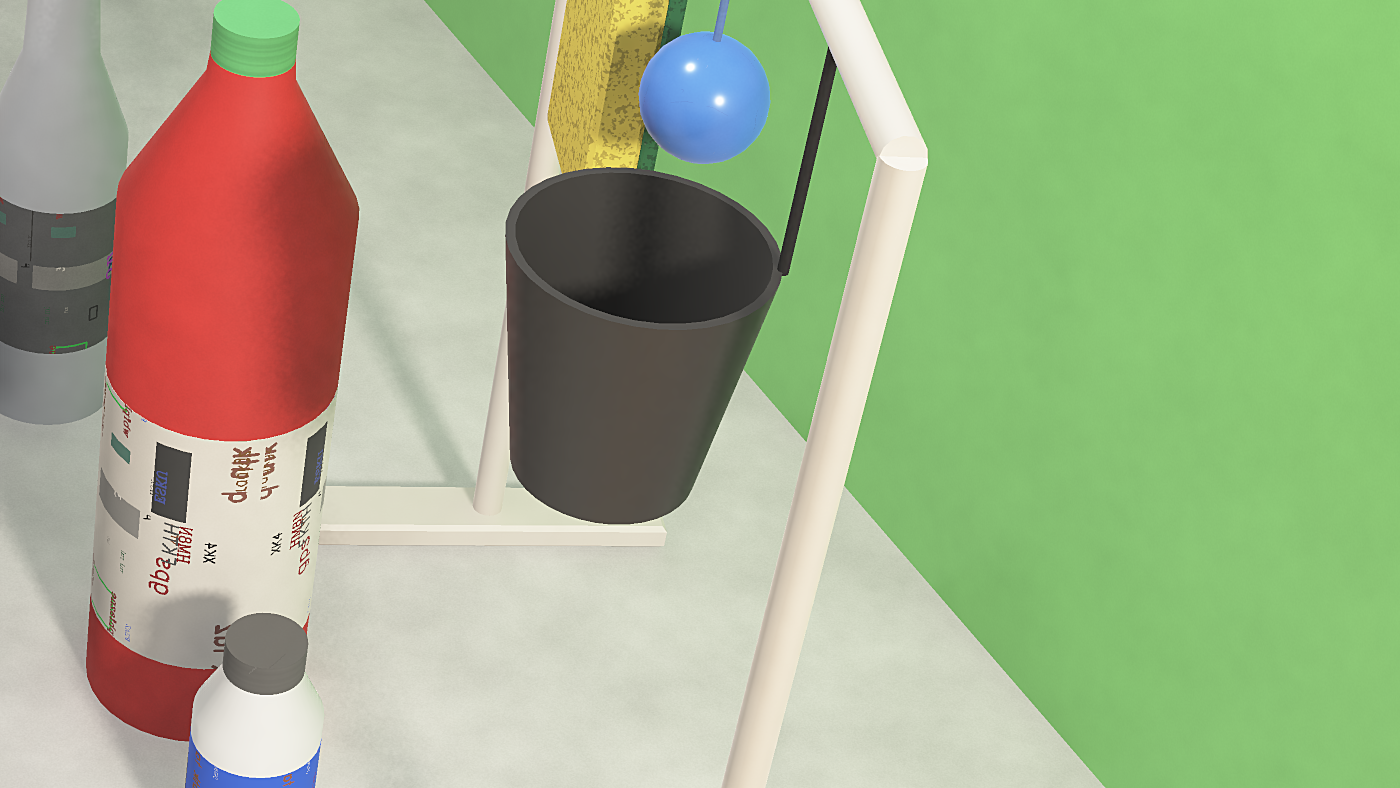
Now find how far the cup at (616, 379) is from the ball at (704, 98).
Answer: About 5 inches
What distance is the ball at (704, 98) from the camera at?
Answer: About 37 inches
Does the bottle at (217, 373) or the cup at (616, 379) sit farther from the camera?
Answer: The bottle
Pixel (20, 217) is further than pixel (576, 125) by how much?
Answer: About 9 inches
